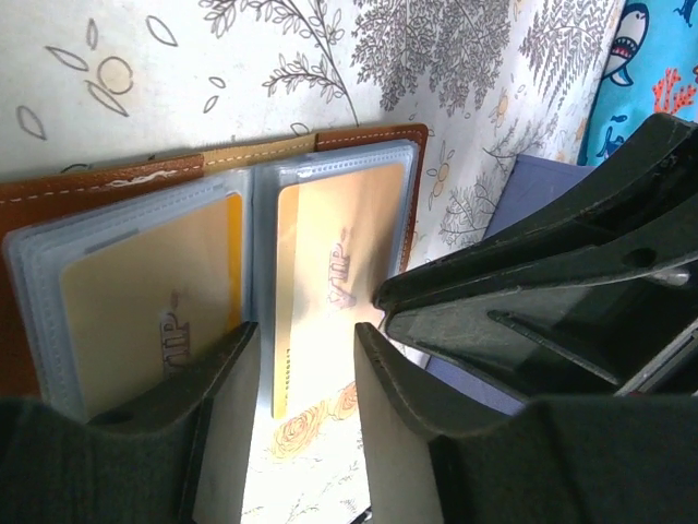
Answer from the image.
When you look at this picture and think about how far things are from the camera, which would you say is nearer, pixel [288, 173] or pixel [540, 241]? pixel [288, 173]
When you look at this picture and think about how far things are from the camera, which would you say is nearer, pixel [125, 157] or pixel [566, 296]? pixel [125, 157]
When you look at this picture and think about how far things are from the camera, which would you say is nearer, pixel [397, 253] or pixel [601, 318]? pixel [601, 318]
Tell me how far into the scene pixel [425, 93] sits, measured from the camera. Report lengths in m. approximately 0.189m
Pixel [601, 318] from pixel [566, 296], distance? Report lengths in m. approximately 0.018m
Give me the direct distance from pixel [540, 241] to pixel [425, 93]. Report lengths in m. approximately 0.073m
how far between pixel [397, 253] and pixel [125, 157]
Report lengths in m. approximately 0.116m
